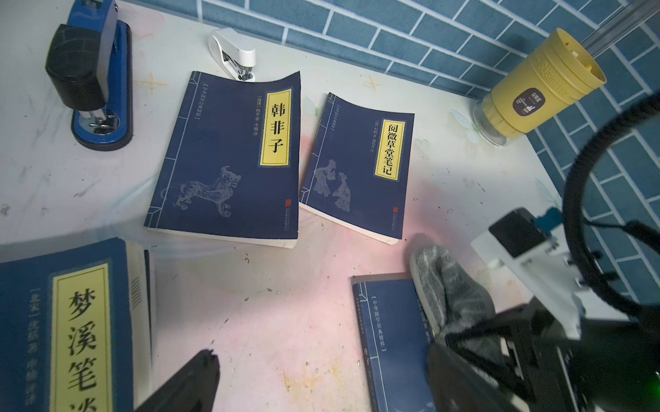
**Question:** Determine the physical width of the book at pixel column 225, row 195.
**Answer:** around 12.7 centimetres

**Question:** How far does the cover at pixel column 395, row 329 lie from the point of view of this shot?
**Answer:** around 24.0 centimetres

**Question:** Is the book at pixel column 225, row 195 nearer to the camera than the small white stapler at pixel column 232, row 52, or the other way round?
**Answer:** the book

